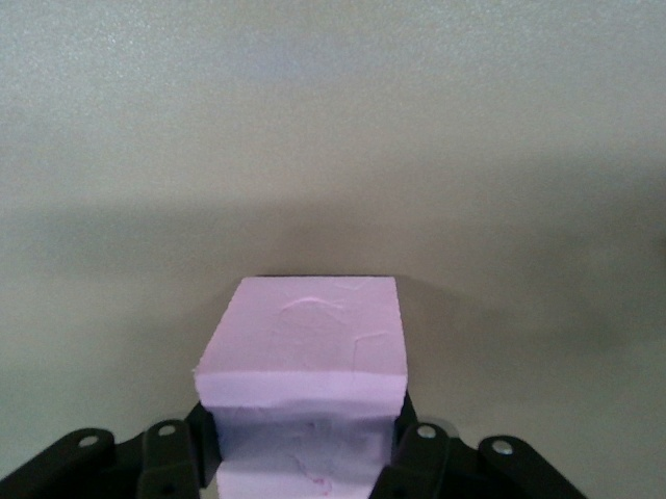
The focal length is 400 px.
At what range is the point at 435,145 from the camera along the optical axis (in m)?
0.150

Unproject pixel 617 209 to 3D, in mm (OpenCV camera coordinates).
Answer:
(109, -17, 155)

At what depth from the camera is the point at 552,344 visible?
175mm

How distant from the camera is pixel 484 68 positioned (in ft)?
0.464

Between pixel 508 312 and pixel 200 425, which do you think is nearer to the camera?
pixel 200 425

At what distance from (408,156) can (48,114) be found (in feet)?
0.452

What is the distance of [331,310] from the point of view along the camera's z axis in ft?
0.449

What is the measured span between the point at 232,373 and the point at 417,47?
4.85 inches

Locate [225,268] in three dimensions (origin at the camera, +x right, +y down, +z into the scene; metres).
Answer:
(-0.046, 0.006, 0.168)

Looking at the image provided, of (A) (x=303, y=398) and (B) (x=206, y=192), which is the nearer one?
(A) (x=303, y=398)

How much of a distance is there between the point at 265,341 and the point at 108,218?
92 mm

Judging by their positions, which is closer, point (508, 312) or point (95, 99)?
point (95, 99)

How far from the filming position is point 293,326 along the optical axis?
0.129 meters

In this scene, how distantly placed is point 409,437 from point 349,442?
0.018 m

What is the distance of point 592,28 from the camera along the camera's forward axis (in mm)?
136

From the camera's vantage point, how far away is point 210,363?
0.375 feet

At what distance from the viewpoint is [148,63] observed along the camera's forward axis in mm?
145

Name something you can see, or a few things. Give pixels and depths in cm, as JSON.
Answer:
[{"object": "pink block", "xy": [303, 337], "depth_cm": 12.4}]
